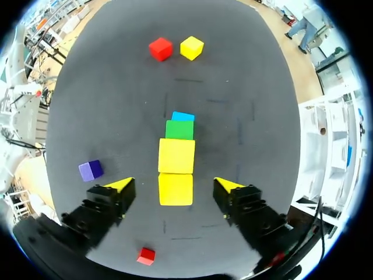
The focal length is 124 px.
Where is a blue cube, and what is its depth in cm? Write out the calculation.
Location: (183, 116)
Endpoints: (172, 115), (194, 119)
Span in the image = √((194 − 172)² + (119 − 115)²) = 22 px
True span ≈ 3.1 cm
Distance = focal length × true span ÷ span in the image = 124 × 3.1 ÷ 22 = 17.5 cm
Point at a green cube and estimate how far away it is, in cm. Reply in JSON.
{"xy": [180, 130], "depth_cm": 13.4}
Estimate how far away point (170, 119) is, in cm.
19.4
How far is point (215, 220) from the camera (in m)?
0.187
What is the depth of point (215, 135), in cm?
19.4
